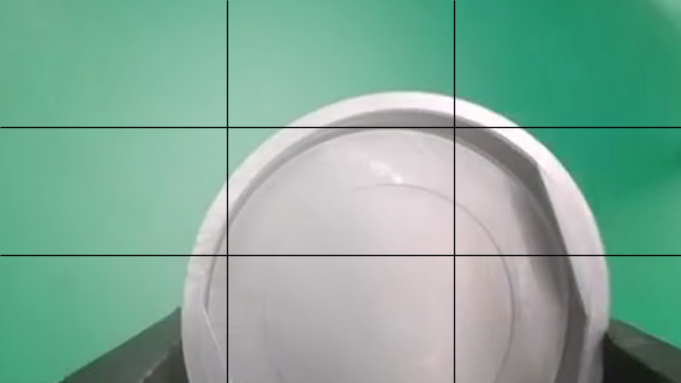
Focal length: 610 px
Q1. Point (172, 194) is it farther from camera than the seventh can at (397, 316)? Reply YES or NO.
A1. YES

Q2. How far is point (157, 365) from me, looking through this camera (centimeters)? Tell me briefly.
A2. Roughly 7.8 cm from the viewpoint.

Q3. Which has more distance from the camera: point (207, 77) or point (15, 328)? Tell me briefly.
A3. Point (207, 77) sits farther back.

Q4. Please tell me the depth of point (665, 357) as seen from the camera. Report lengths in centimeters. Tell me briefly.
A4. The depth is 8.1 cm.

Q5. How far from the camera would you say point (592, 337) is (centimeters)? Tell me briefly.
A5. That's 9.0 cm.

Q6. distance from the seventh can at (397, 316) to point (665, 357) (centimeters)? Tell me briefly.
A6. About 3.8 cm.

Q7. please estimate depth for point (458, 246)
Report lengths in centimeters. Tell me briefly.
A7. 9.4 cm from the camera.

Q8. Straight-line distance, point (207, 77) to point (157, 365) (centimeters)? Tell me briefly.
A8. Looks like 20.1 cm.

